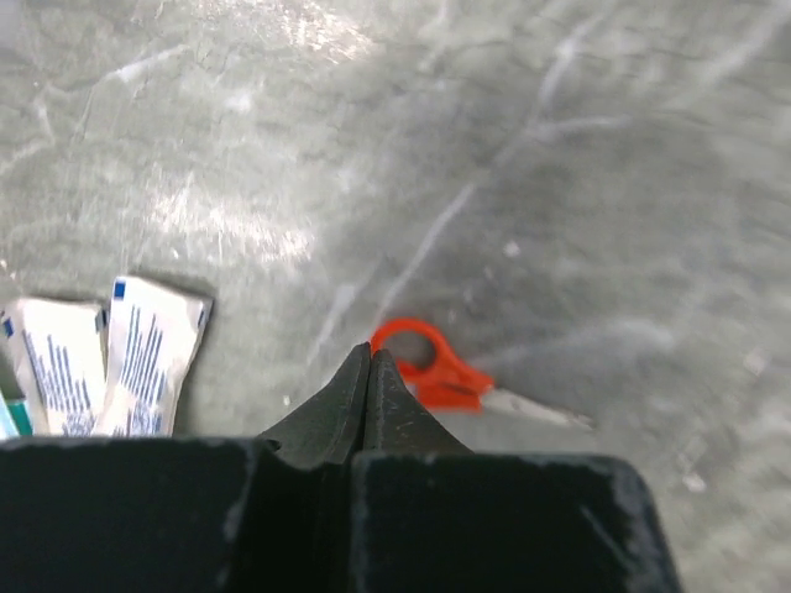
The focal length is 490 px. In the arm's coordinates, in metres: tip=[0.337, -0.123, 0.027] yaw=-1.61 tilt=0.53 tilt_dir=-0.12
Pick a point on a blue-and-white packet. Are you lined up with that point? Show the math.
Blue-and-white packet: at (157, 321)
Where the gripper would land: (374, 334)
Gap right in the picture ~ -0.067 m
Gap up in the picture ~ 0.008 m
Picture right, in the arm's axes = (cos(yaw), sin(yaw)) = (cos(-1.61), sin(-1.61)) = (-0.039, -0.999)
Picture up, in the arm's axes = (-sin(yaw), cos(yaw)) = (0.999, -0.039)
Move = gap right * picture right + gap up * picture up = -0.067 * (-0.039, -0.999) + 0.008 * (0.999, -0.039) = (0.011, 0.067) m
Goal = tip + move = (0.337, -0.123) + (0.011, 0.067) = (0.348, -0.056) m
Length of the move = sqrt(0.011**2 + 0.067**2) = 0.068 m
Lined up (within 0.02 m)? 0.068 >= 0.02, so no
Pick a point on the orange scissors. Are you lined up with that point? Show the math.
Orange scissors: at (449, 383)
Where the gripper would land: (374, 334)
Gap right in the picture ~ 0.027 m
Gap up in the picture ~ -0.018 m
Picture right, in the arm's axes = (cos(yaw), sin(yaw)) = (cos(-1.61), sin(-1.61)) = (-0.039, -0.999)
Picture up, in the arm's axes = (-sin(yaw), cos(yaw)) = (0.999, -0.039)
Move = gap right * picture right + gap up * picture up = 0.027 * (-0.039, -0.999) + (-0.018) * (0.999, -0.039) = (-0.019, -0.026) m
Goal = tip + move = (0.337, -0.123) + (-0.019, -0.026) = (0.318, -0.149) m
Length of the move = sqrt((-0.019)**2 + (-0.026)**2) = 0.032 m
Lined up (within 0.02 m)? 0.032 >= 0.02, so no
